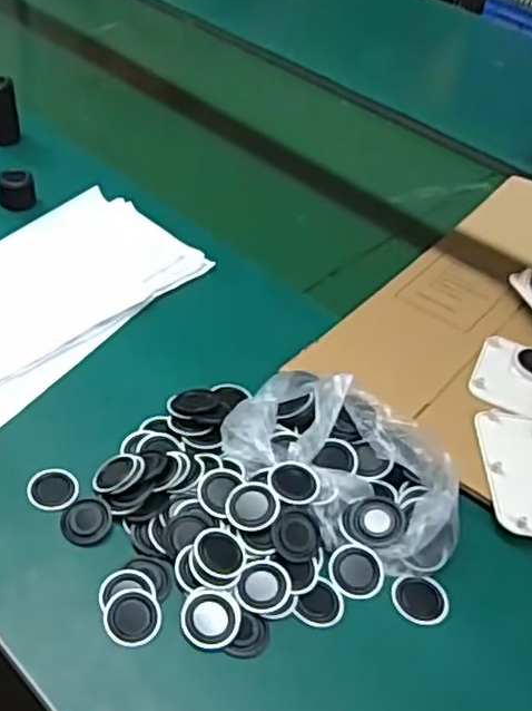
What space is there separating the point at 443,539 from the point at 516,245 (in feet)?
1.390

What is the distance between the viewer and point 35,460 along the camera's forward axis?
0.563 meters

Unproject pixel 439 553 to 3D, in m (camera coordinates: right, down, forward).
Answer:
(0.123, 0.146, 0.543)

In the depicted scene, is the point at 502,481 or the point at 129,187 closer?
the point at 502,481

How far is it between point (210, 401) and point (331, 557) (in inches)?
6.52

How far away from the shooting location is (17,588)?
1.596 ft

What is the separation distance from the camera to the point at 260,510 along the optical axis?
53.2 centimetres

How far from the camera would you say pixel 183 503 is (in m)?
0.541

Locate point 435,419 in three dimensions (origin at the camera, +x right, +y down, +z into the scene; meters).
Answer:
(0.141, 0.058, 0.649)

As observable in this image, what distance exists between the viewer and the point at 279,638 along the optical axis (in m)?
0.493

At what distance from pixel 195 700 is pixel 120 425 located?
23.4 centimetres

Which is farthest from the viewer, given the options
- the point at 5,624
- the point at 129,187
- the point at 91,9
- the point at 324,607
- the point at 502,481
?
the point at 91,9

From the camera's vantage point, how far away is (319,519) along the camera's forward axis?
543 millimetres

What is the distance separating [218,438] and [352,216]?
1.365 ft

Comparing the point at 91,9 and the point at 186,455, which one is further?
the point at 91,9

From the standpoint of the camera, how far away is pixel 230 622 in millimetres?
485

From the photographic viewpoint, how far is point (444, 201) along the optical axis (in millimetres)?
945

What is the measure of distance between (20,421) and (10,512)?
90mm

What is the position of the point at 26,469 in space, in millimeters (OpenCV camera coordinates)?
(-193, 92, 557)

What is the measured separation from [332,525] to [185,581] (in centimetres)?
11.9

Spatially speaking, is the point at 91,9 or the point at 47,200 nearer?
the point at 47,200

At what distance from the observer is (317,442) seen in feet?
1.874

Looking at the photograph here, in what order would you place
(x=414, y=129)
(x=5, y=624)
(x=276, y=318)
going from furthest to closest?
(x=414, y=129) → (x=276, y=318) → (x=5, y=624)
